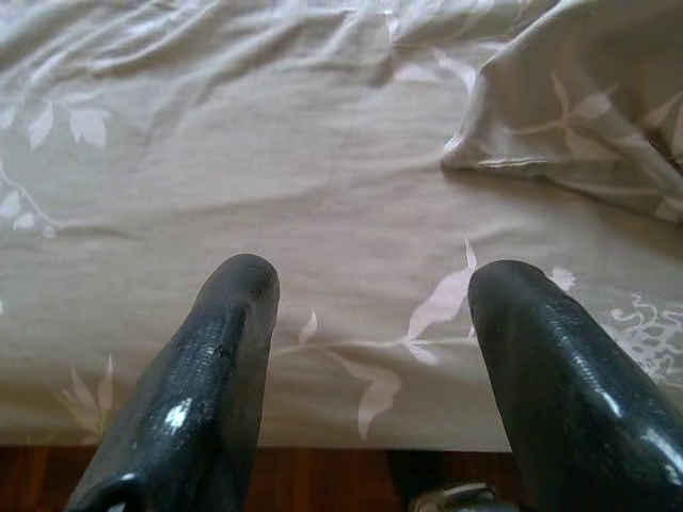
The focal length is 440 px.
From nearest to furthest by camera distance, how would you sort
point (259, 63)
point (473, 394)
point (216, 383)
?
1. point (216, 383)
2. point (473, 394)
3. point (259, 63)

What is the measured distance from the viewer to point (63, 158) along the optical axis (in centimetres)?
31.9

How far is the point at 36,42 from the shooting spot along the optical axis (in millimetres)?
350

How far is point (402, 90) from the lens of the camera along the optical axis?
306mm

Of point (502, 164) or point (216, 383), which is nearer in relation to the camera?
point (216, 383)

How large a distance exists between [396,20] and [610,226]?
20.8 centimetres

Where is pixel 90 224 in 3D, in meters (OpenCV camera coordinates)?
(-0.180, -0.021, 0.302)

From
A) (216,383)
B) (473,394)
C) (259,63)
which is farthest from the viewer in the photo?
(259,63)

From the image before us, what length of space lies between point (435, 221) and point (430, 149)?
0.052m

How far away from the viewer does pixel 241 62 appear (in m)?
0.324

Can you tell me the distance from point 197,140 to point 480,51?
0.215 meters

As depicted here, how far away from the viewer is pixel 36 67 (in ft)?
1.127

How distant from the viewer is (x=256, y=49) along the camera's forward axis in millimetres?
326

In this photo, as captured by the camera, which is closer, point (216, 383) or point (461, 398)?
point (216, 383)

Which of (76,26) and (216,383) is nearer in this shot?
(216,383)

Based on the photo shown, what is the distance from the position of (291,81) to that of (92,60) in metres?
0.167

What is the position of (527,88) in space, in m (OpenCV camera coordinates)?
(0.109, -0.098, 0.252)

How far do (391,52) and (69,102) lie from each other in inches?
9.87

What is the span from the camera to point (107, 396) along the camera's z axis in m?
0.289

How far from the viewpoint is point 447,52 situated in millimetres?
309

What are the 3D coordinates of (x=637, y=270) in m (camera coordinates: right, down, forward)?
(0.175, 0.010, 0.253)

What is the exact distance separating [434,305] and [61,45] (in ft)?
1.181

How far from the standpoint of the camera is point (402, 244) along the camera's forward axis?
0.276 metres
